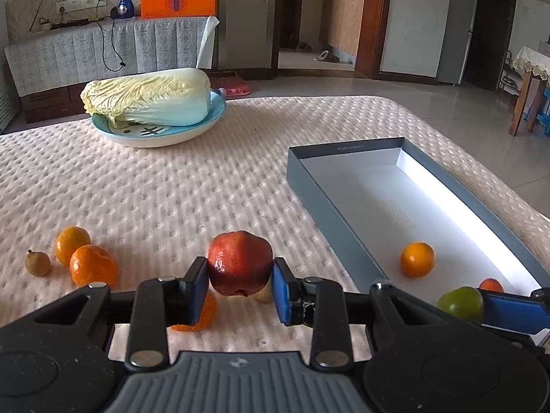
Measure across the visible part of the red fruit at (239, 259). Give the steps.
True span ≈ 3.1 cm
Edge pixels: (236, 296), (242, 230)
Span in pixels = √((242 - 236)² + (296 - 230)²) = 66 px
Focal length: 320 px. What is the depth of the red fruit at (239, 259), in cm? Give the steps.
Depth = focal length × true span / span in pixels = 320 × 3.1 / 66 = 15.0 cm
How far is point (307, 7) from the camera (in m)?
3.07
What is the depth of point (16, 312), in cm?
19.7
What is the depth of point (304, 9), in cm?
308.2
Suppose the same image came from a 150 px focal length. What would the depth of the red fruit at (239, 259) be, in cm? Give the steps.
Depth = focal length × true span / span in pixels = 150 × 3.1 / 66 = 7.0 cm
